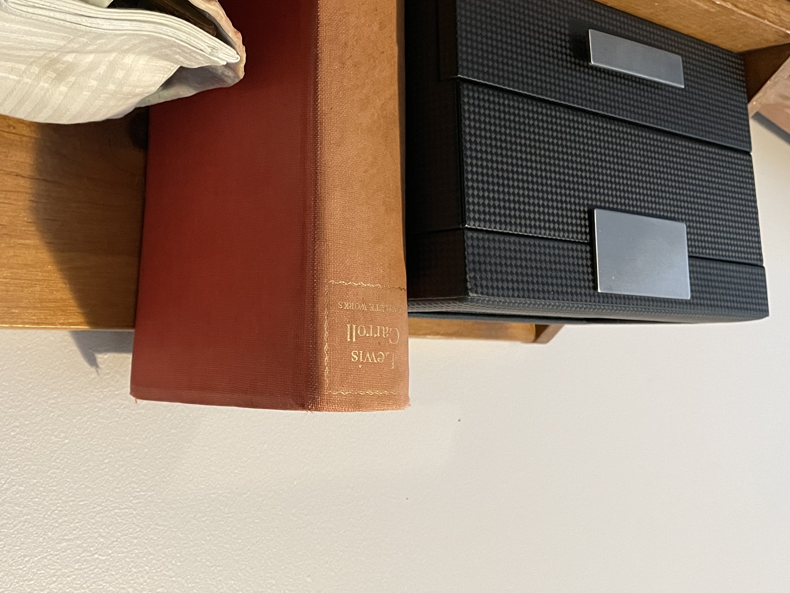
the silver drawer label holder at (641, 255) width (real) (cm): 5.6
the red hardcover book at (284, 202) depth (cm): 53.4
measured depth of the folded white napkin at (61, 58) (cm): 48.6
